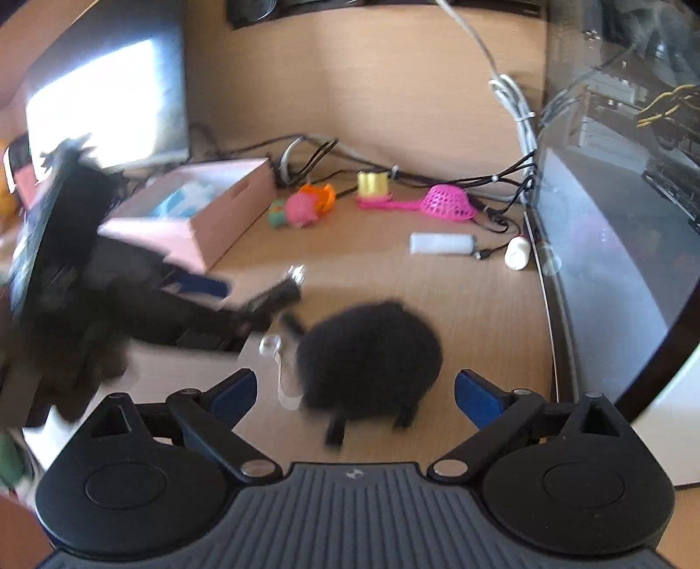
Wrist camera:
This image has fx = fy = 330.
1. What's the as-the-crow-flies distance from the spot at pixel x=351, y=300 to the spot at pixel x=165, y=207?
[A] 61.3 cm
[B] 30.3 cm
B
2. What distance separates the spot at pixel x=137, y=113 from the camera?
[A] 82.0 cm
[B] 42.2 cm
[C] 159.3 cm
B
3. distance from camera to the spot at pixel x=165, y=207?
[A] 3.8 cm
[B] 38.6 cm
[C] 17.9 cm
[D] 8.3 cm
B
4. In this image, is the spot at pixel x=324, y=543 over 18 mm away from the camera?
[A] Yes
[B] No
A
